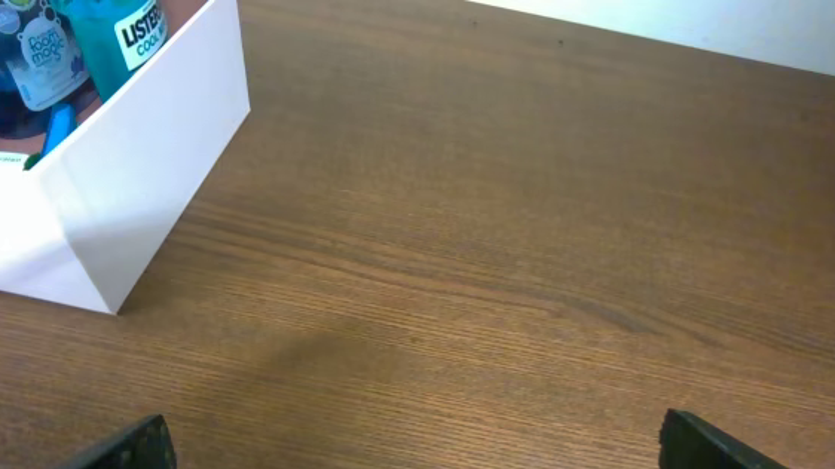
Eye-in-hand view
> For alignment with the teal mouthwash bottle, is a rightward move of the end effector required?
Nope.
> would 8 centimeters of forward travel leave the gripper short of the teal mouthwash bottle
Yep.
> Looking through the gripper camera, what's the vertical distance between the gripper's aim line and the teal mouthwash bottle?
8.0 centimeters up.
